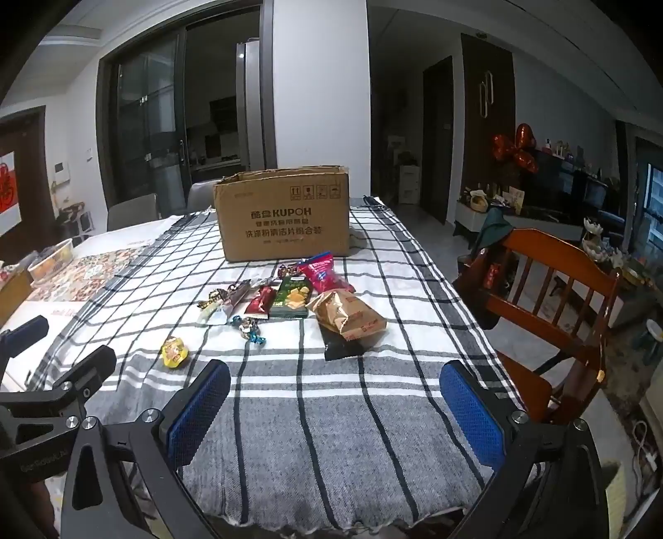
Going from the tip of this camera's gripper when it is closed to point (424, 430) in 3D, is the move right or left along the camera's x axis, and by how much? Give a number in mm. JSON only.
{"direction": "right", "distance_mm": 76}

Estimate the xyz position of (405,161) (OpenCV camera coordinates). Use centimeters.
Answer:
(103.7, -182.6, 336.8)

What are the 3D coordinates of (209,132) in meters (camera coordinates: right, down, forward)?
(-1.898, -2.307, 3.020)

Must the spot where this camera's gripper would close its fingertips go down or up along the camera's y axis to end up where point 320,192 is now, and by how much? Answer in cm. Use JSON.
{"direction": "up", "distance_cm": 18.7}

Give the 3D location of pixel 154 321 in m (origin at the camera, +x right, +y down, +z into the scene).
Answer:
(-0.273, 0.054, 0.313)

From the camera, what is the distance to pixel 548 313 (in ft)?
4.429

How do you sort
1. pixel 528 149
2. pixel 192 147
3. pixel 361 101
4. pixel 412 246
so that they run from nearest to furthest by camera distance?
pixel 412 246 < pixel 361 101 < pixel 528 149 < pixel 192 147

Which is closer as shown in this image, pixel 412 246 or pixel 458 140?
pixel 412 246

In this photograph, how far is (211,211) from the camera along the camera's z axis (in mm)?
833

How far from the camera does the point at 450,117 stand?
7.222ft

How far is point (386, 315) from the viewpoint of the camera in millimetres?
322

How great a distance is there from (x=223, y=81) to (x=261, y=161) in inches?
100.26

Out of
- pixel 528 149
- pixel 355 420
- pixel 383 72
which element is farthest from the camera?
pixel 383 72

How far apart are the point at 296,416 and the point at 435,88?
362.8 cm

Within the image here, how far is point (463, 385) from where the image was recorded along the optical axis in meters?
0.084

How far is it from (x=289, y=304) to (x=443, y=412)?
226mm

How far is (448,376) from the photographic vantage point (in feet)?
0.324

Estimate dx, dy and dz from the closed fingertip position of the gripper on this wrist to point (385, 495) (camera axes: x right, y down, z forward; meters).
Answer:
(0.036, 0.119, 0.010)

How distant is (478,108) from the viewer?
178.7 cm

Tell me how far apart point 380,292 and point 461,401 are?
11.20 inches

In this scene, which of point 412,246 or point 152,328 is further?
point 412,246

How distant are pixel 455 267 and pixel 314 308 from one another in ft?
6.398

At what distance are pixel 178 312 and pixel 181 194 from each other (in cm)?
175.1

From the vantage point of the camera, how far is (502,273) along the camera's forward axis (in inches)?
19.98

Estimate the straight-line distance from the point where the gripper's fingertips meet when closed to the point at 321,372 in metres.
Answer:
0.127

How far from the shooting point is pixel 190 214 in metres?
0.834

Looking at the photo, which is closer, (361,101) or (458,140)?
(361,101)
